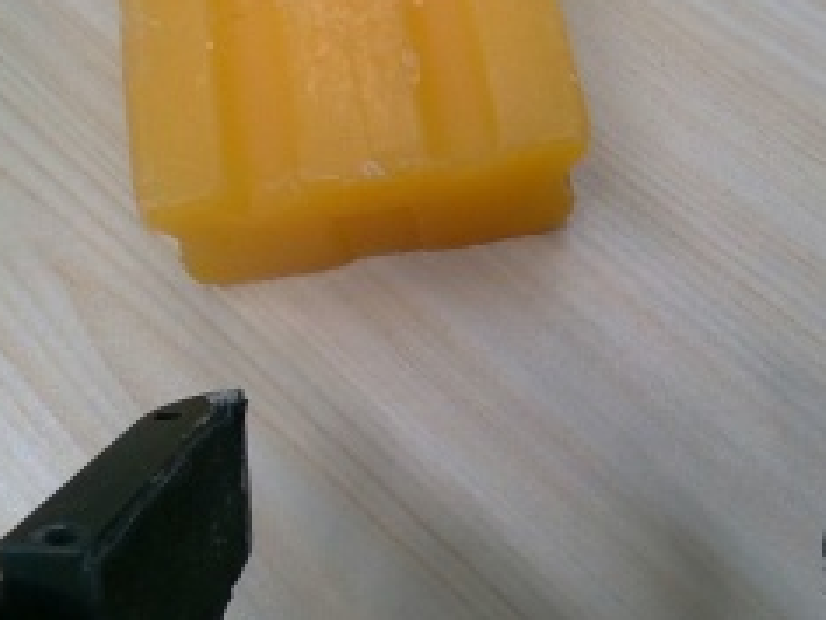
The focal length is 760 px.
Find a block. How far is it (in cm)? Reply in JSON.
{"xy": [344, 96], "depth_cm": 11.9}
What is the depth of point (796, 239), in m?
0.14
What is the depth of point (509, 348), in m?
0.14
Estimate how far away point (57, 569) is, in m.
0.06
